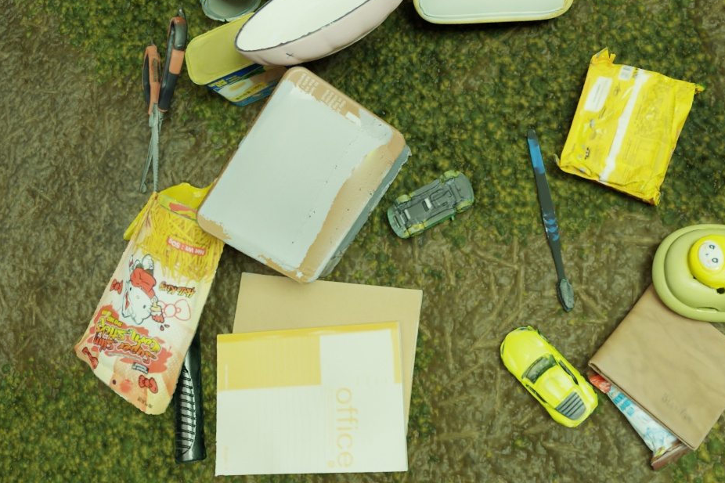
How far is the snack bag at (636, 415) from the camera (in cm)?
64.6
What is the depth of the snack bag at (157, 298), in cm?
75.1
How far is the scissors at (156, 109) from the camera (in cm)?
81.0
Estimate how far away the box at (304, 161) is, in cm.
70.5
